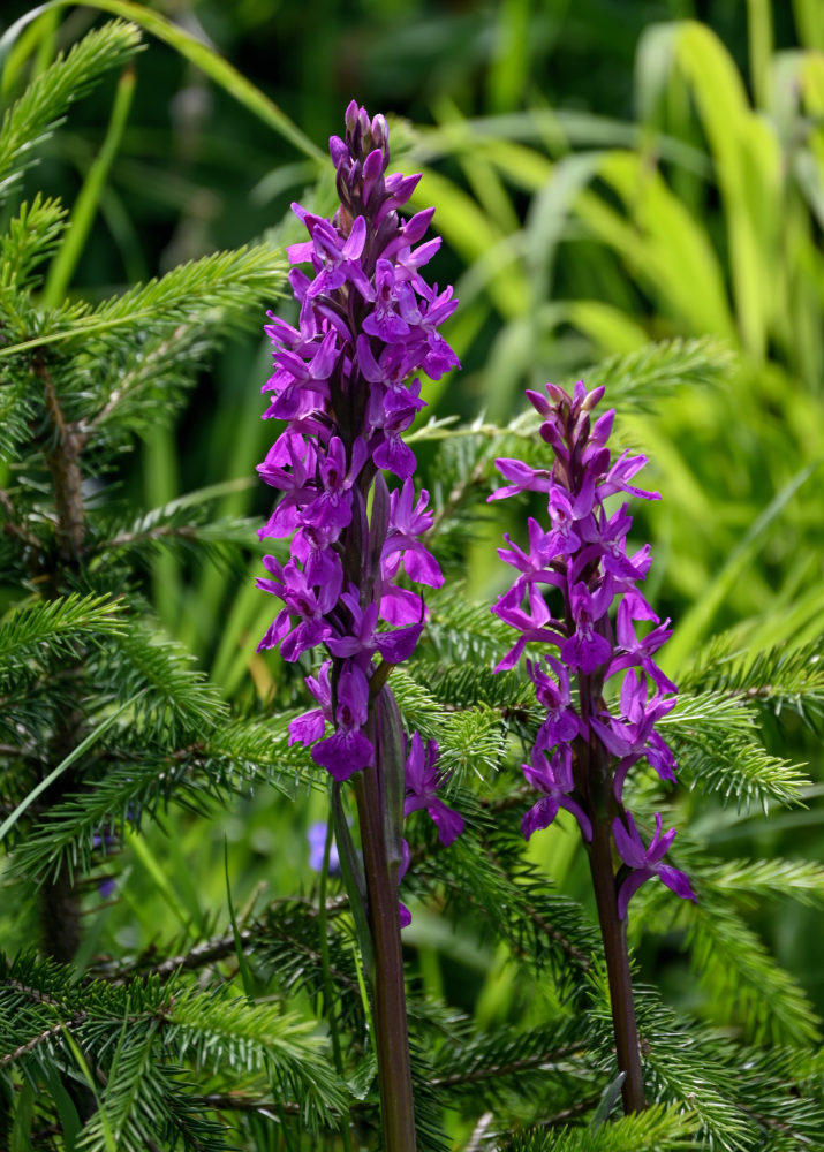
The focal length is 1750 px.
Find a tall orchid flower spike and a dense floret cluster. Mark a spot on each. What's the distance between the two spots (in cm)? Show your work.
Tall orchid flower spike: at (587, 664), depth ≈ 35.3 cm
Dense floret cluster: at (350, 454), depth ≈ 35.2 cm
Gap across the image ≈ 6.4 cm
Depth gap = 35.3 - 35.2 = 0.1 cm
Total distance = sqrt(gap across the image^2 + depth gap^2) = sqrt(6.4^2 + 0.1^2) = 6.4 cm
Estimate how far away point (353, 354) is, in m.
0.353
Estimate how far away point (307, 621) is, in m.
0.347
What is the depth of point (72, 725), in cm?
44.8
